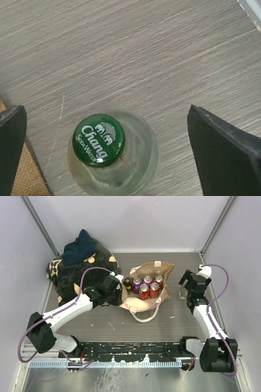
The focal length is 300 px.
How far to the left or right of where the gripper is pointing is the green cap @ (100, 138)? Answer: 0.3 cm left
